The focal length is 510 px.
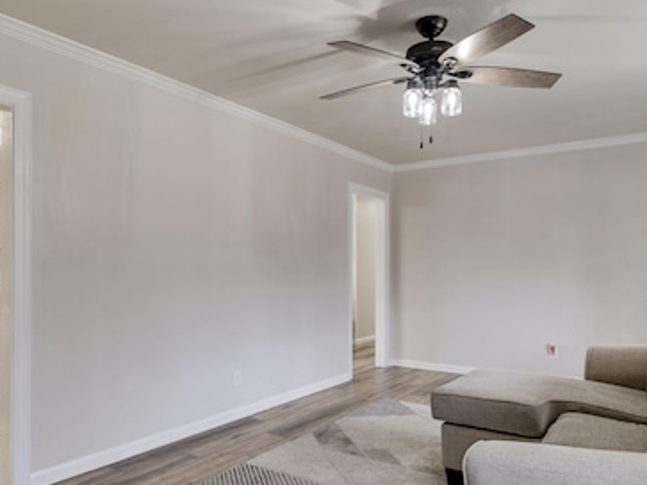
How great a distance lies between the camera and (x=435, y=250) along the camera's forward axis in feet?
19.0

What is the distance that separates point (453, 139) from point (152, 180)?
2.93 m

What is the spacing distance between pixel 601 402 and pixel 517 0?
195 cm

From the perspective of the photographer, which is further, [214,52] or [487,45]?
[214,52]

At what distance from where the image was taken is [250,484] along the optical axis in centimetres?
267

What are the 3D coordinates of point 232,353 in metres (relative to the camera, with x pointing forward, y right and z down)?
(3.88, -0.70, 0.87)

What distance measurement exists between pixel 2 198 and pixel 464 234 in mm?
4380

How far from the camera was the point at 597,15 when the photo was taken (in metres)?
2.57

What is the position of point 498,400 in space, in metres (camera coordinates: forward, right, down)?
(2.50, 0.87, 0.79)

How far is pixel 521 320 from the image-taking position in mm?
5258

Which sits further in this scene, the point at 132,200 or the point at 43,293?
the point at 132,200

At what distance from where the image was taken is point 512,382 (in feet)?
9.11

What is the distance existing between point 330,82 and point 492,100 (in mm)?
1245

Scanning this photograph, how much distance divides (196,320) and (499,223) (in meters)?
3.39

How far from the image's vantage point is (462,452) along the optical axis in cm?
259

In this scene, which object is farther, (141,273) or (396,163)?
(396,163)

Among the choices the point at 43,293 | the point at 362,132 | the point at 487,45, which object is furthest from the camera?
the point at 362,132

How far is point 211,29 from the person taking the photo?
2.69 m

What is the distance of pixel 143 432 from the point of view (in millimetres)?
3176

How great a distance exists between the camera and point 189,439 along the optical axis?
3413mm

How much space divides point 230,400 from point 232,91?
228 cm

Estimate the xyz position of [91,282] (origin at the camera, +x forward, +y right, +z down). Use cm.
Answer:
(294, -136, 24)

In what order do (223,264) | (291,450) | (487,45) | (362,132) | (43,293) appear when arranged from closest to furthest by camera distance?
(487,45)
(43,293)
(291,450)
(223,264)
(362,132)
